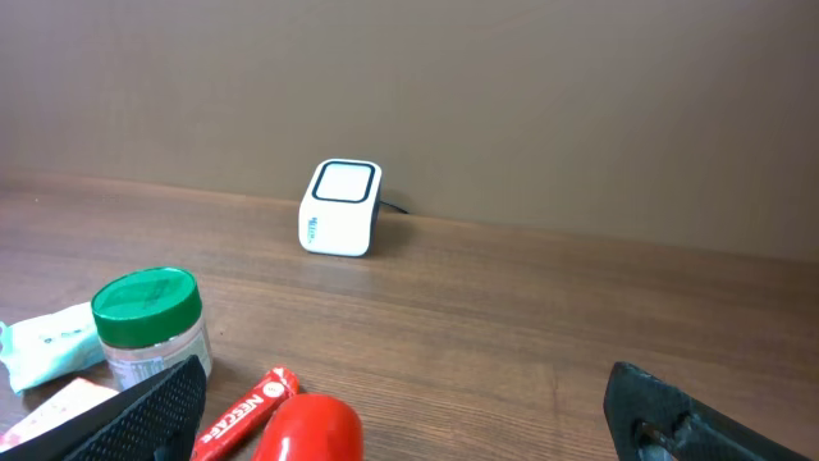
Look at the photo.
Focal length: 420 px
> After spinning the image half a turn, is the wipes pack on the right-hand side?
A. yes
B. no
A
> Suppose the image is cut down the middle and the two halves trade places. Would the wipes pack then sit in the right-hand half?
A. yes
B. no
A
